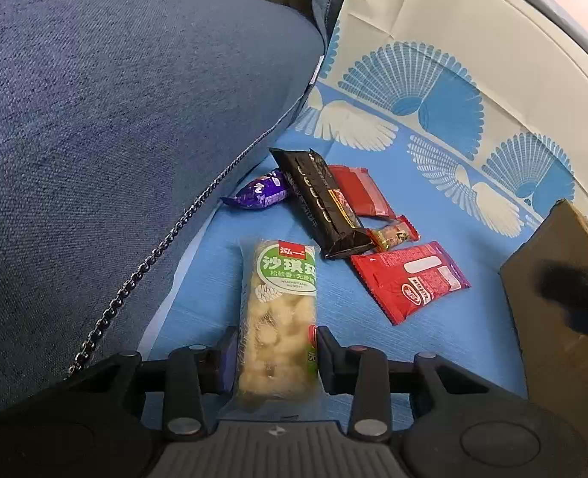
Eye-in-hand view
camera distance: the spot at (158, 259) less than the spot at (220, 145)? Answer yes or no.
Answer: yes
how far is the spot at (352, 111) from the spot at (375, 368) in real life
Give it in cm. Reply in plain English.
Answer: Close to 50.3 cm.
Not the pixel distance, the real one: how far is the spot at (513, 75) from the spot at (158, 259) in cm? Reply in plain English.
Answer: About 63.7 cm, straight-line.
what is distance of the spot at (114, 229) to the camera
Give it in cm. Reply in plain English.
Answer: Roughly 10.5 cm.
